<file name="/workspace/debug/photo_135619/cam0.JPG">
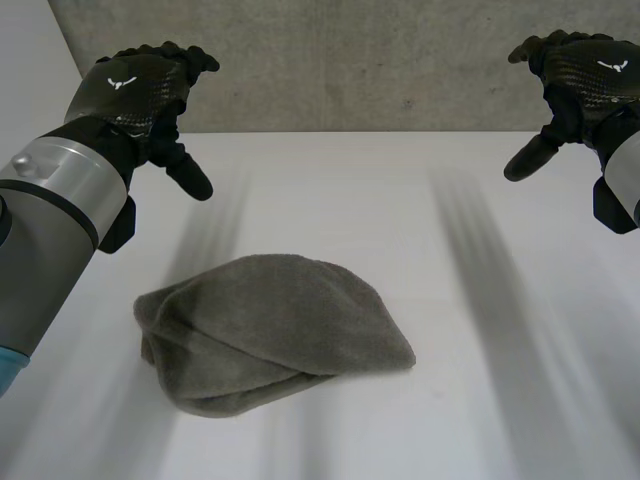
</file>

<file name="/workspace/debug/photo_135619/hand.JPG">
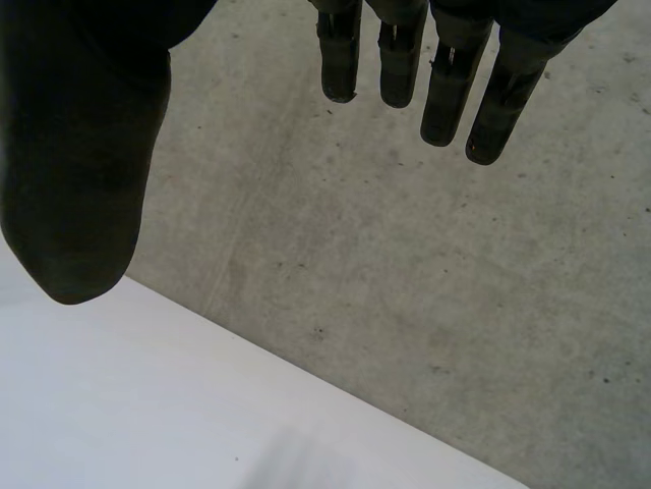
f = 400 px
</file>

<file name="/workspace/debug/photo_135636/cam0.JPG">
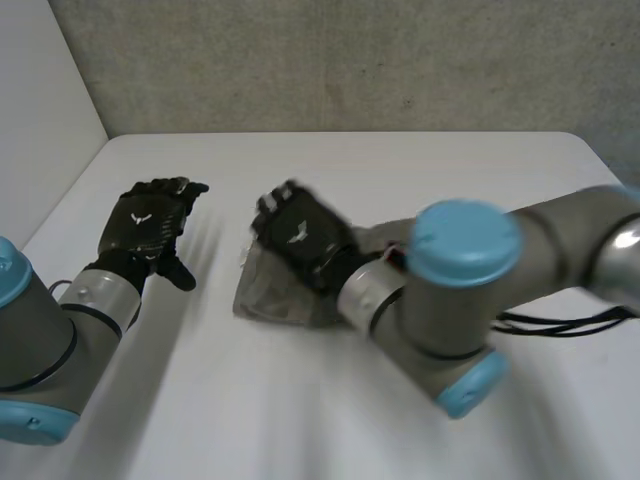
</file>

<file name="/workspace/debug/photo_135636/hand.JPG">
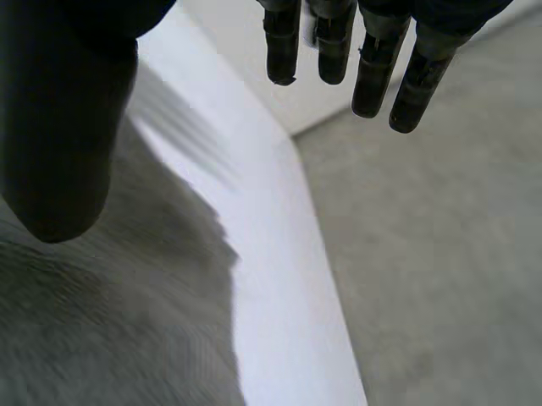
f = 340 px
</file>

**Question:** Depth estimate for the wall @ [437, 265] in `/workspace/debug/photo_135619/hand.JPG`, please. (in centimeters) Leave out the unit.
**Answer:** 65.2

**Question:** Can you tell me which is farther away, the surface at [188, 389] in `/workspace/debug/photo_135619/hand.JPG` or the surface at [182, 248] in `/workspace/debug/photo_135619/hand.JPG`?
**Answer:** surface at [182, 248] in `/workspace/debug/photo_135619/hand.JPG`

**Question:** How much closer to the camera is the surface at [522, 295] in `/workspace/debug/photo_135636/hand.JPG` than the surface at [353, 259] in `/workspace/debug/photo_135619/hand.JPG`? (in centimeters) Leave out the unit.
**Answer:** 17.2

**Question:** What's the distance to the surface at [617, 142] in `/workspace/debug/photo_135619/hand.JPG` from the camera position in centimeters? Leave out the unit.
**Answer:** 58.6

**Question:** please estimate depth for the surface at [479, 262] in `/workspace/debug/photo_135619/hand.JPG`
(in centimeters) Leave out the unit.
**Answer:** 63.8

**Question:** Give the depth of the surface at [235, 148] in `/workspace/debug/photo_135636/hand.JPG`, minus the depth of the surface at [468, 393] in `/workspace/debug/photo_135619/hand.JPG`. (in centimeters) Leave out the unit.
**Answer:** -14.0

